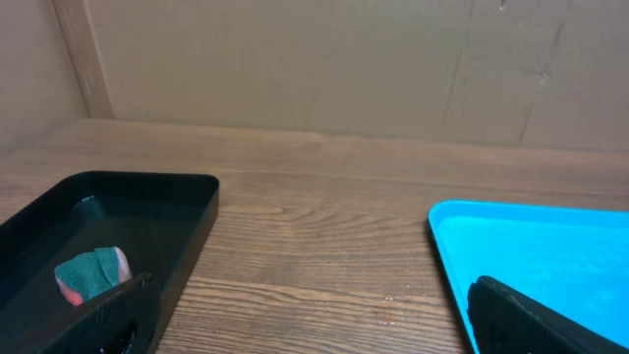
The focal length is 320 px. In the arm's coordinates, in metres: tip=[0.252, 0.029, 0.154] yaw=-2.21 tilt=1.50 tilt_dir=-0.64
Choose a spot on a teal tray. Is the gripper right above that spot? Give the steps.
Teal tray: pixel (550, 257)
Going straight down, the gripper lands: below the picture
Gap right in the picture ≈ 0.258 m
Gap up in the picture ≈ 0.184 m
Picture right, in the arm's axes = (cos(yaw), sin(yaw)) = (cos(-2.21), sin(-2.21)) = (-0.597, -0.803)
Picture up, in the arm's axes = (-sin(yaw), cos(yaw)) = (0.803, -0.597)
Move = gap right · picture right + gap up · picture up = 0.258 · (-0.597, -0.803) + 0.184 · (0.803, -0.597) = (-0.006, -0.317) m
New position = tip + move = (0.252, 0.029) + (-0.006, -0.317) = (0.246, -0.288) m
Distance to move = √((-0.006)² + (-0.317)²) = 0.317 m
Lined up (within 0.02 m)? 0.317 ≥ 0.02, so no
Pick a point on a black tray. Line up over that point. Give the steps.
Black tray: pixel (148, 212)
Going straight down, the gripper lands: below the picture
Gap right in the picture ≈ -0.195 m
Gap up in the picture ≈ 0.245 m
Picture right, in the arm's axes = (cos(yaw), sin(yaw)) = (cos(-2.21), sin(-2.21)) = (-0.597, -0.803)
Picture up, in the arm's axes = (-sin(yaw), cos(yaw)) = (0.803, -0.597)
Move = gap right · picture right + gap up · picture up = -0.195 · (-0.597, -0.803) + 0.245 · (0.803, -0.597) = (0.313, 0.010) m
New position = tip + move = (0.252, 0.029) + (0.313, 0.010) = (0.565, 0.039) m
Distance to move = √(0.313² + 0.010²) = 0.313 m
Lined up before the move (within 0.02 m)? 0.313 ≥ 0.02, so no
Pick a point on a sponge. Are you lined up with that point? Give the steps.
Sponge: pixel (91, 273)
Going straight down, the gripper lands: below the picture
Gap right in the picture ≈ -0.181 m
Gap up in the picture ≈ 0.123 m
Picture right, in the arm's axes = (cos(yaw), sin(yaw)) = (cos(-2.21), sin(-2.21)) = (-0.597, -0.803)
Picture up, in the arm's axes = (-sin(yaw), cos(yaw)) = (0.803, -0.597)
Move = gap right · picture right + gap up · picture up = -0.181 · (-0.597, -0.803) + 0.123 · (0.803, -0.597) = (0.207, 0.072) m
New position = tip + move = (0.252, 0.029) + (0.207, 0.072) = (0.459, 0.101) m
Distance to move = √(0.207² + 0.072²) = 0.219 m
Lined up (within 0.02 m)? 0.219 ≥ 0.02, so no
